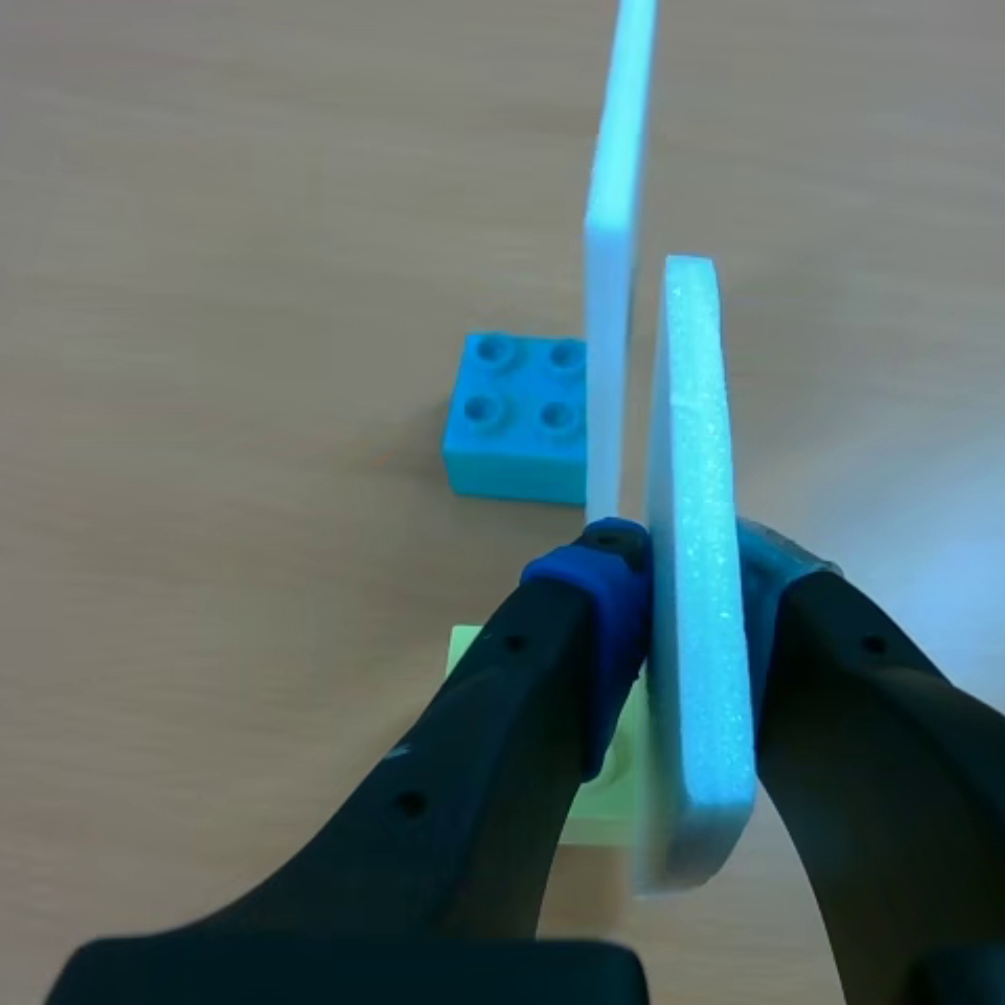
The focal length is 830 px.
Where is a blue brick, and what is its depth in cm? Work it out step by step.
Location: (511, 444)
Edges: (511, 499), (524, 338)
Size in the image = √((524 - 511)² + (499 - 338)²) = 162 px
Physical size ≈ 3.5 cm
Depth = focal length · physical size / size in the image = 830 · 3.5 / 162 = 17.9 cm
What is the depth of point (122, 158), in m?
0.225
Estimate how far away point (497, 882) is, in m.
0.071
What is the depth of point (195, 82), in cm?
24.1
